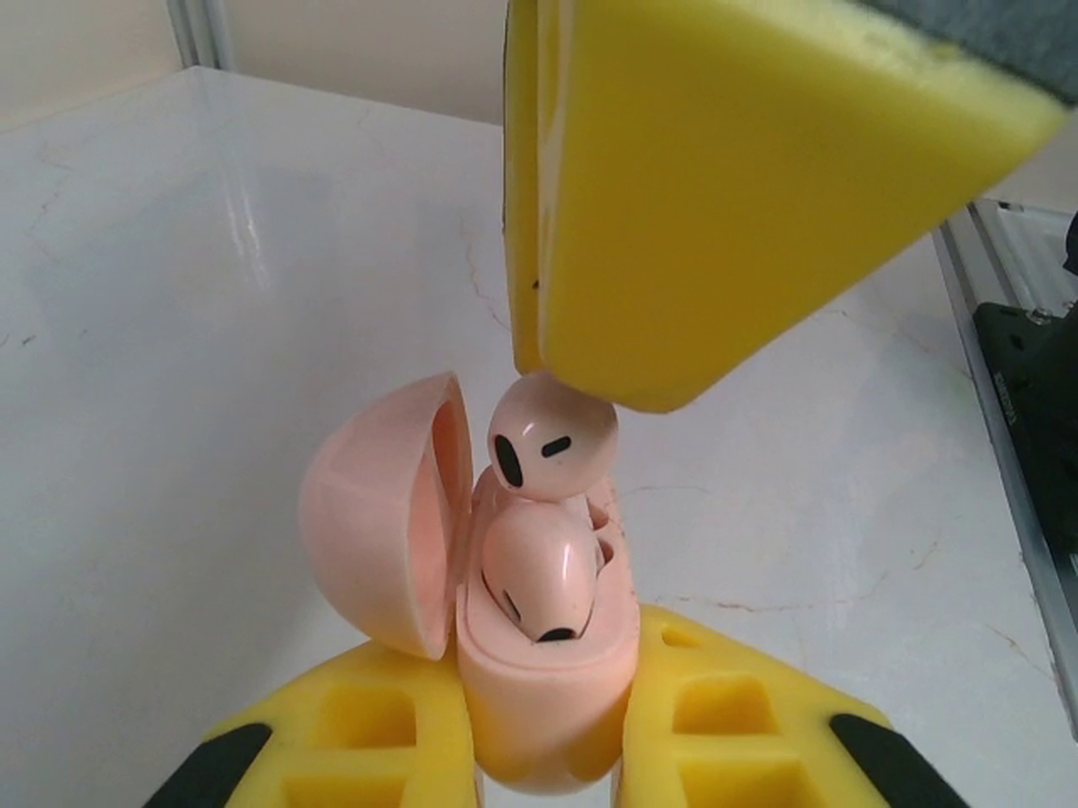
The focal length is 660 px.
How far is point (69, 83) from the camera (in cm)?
58.8
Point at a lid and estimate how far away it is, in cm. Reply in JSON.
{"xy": [388, 487], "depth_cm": 6.8}
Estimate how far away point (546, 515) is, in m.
0.07
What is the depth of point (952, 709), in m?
0.23
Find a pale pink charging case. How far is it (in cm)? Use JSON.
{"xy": [394, 520], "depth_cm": 6.5}
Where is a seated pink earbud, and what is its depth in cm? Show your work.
Position in the image: (541, 559)
Opposite edges: (529, 636), (548, 504)
Apparent size = sqrt((548 - 529)^2 + (636 - 504)^2) = 133 px
Physical size ≈ 1.4 cm
Distance from the camera = focal length * physical size / apparent size = 660 * 1.4 / 133 = 6.9 cm
